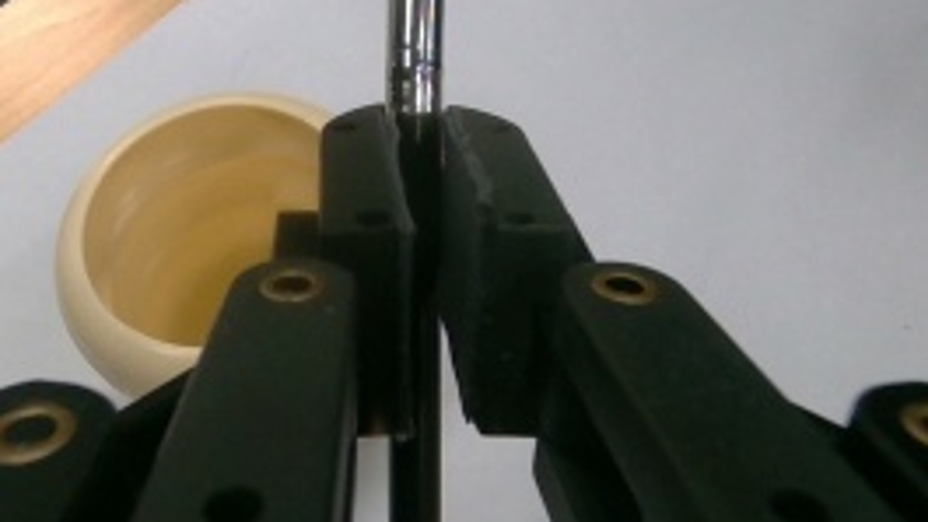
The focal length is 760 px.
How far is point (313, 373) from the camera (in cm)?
6.9
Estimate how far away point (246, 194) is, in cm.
26.7
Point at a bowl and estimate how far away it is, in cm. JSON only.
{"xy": [190, 222], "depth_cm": 26.4}
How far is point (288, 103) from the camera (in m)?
0.23
